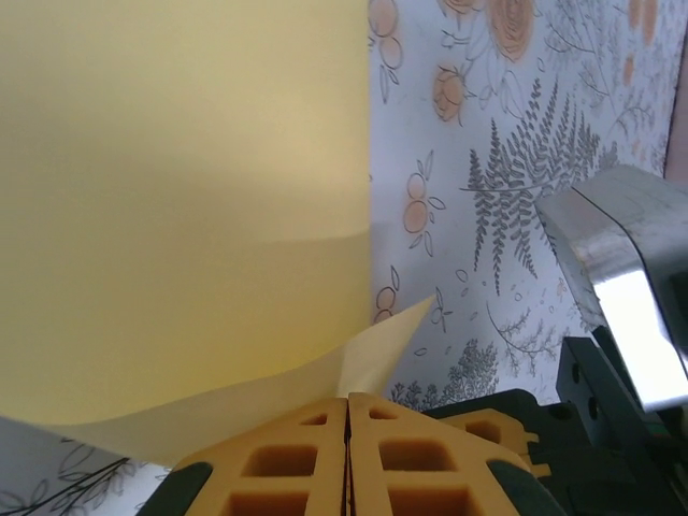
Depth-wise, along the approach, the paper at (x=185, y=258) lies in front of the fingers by 1.1 cm.
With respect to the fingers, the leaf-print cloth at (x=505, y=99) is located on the right.
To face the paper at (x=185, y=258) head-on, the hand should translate 3.5 cm left and 3.3 cm up.
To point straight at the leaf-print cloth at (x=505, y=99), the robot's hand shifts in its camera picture up.
